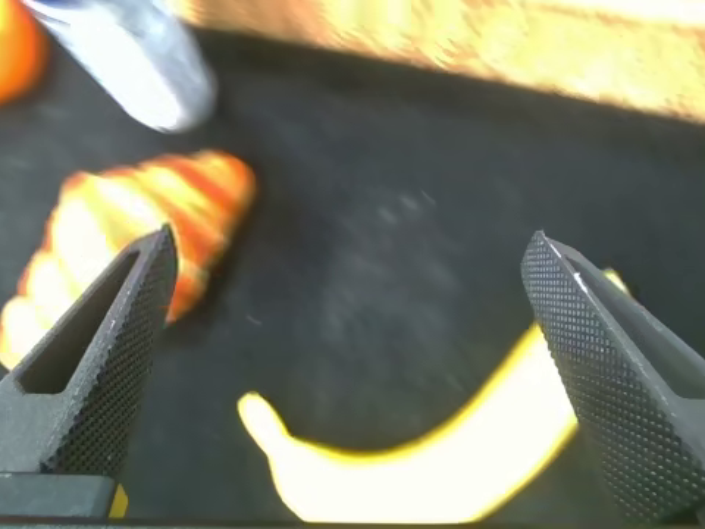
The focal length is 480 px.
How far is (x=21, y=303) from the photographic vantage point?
0.724 ft

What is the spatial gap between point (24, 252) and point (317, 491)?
0.21m

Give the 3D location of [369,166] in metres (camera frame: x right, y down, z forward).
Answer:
(0.009, -0.053, 0.260)

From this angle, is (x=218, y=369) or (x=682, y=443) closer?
(x=682, y=443)

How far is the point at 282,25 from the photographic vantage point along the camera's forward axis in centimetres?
26.6

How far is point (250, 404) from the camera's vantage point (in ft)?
0.77

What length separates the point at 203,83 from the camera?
10.04 inches

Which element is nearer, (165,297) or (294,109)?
(165,297)

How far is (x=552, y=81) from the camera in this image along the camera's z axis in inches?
10.17

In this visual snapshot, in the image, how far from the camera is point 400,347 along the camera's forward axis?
9.50 inches

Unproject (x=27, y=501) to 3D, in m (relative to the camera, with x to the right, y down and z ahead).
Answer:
(-0.042, 0.031, 0.057)

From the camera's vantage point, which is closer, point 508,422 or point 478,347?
point 508,422

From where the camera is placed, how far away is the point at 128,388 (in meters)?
0.09

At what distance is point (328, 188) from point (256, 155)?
0.05 m

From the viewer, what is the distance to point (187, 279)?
227 mm

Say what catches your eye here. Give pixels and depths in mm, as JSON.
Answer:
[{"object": "banana", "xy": [436, 456], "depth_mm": 205}, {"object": "croissant", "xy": [99, 234], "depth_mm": 211}]

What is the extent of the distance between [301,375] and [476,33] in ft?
0.62

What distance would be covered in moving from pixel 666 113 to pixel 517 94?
74 mm
